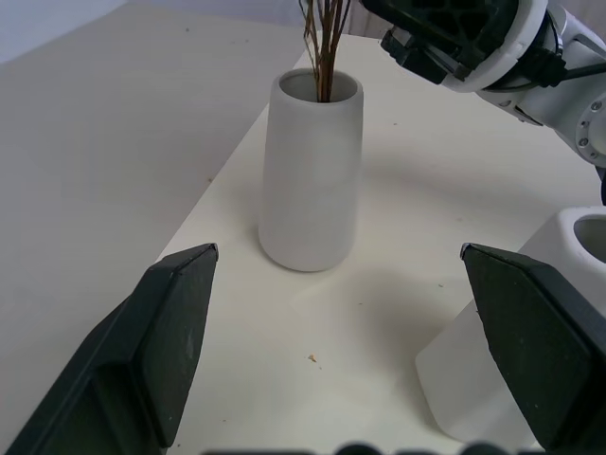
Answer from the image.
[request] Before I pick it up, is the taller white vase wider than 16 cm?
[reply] no
